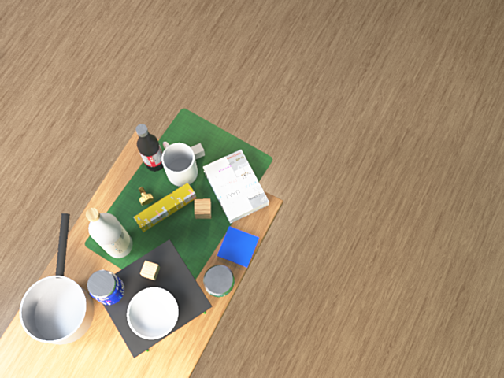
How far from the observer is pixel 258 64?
294.3 cm

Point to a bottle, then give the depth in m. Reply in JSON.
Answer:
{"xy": [149, 149], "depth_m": 1.603}

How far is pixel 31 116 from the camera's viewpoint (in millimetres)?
2850

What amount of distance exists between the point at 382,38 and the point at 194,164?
1710mm

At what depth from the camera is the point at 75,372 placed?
1.556m

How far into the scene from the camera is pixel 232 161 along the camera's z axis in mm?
1718

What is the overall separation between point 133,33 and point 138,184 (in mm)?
1521

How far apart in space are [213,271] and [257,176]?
315 millimetres

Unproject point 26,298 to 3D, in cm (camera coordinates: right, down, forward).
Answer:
(-59.1, 28.5, 153.7)

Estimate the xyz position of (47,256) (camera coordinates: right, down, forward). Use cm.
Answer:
(-91.2, 30.0, 261.9)

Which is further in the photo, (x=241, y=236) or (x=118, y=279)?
(x=241, y=236)

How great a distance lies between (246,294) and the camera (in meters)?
2.563

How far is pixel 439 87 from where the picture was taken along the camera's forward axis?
289.9 cm

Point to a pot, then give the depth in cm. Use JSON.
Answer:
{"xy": [57, 302], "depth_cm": 161.3}

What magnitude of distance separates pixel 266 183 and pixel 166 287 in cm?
131.3

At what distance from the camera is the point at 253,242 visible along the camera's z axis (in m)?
1.667

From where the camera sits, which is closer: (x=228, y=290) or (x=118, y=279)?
(x=118, y=279)

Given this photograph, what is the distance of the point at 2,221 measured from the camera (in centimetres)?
267.3

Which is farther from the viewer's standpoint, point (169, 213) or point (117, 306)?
point (169, 213)
